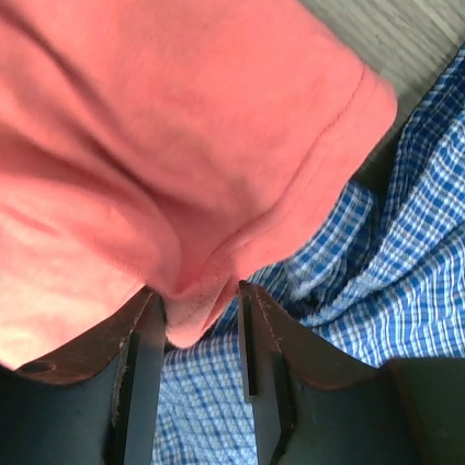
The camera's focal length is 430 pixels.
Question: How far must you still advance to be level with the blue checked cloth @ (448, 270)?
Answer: ~2.3 cm

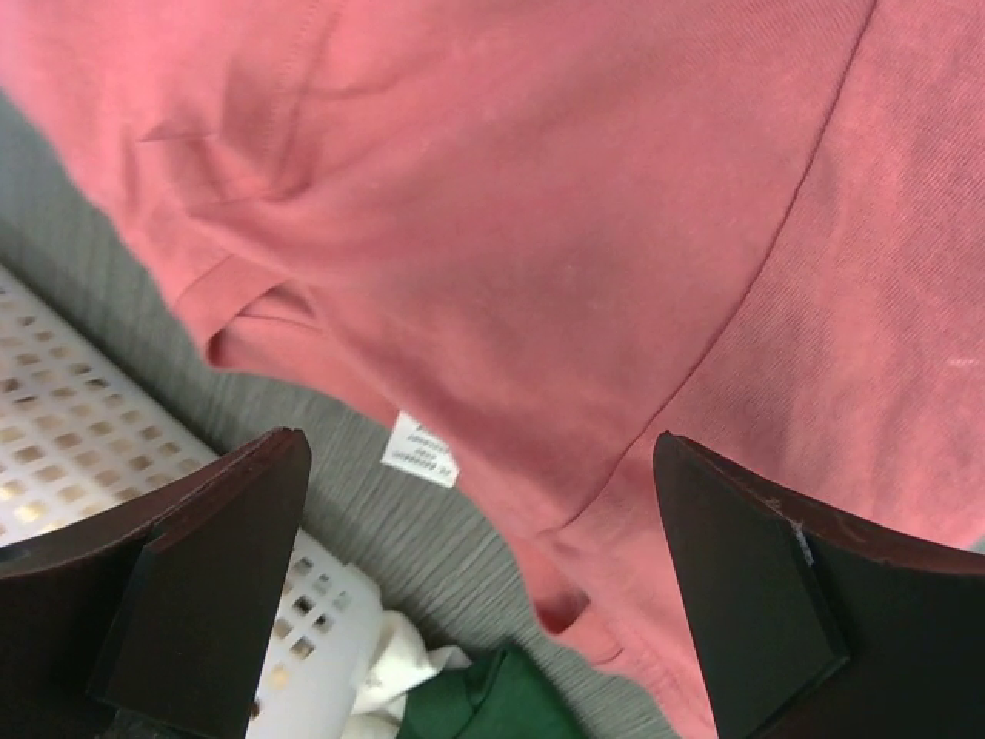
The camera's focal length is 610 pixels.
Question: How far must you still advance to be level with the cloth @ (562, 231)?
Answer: ~4.8 cm

